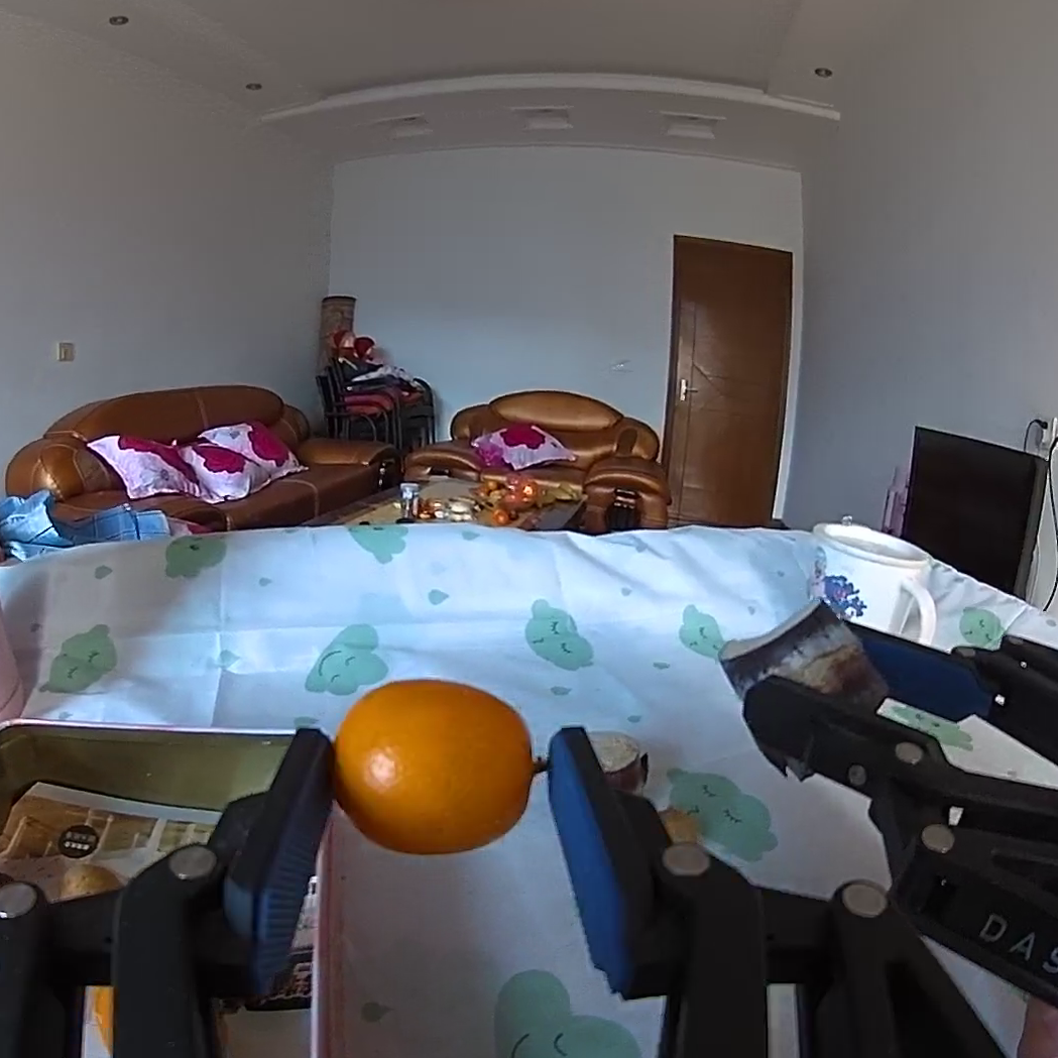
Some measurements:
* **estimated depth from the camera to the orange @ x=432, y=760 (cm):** 10.5
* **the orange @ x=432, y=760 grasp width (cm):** 3.7
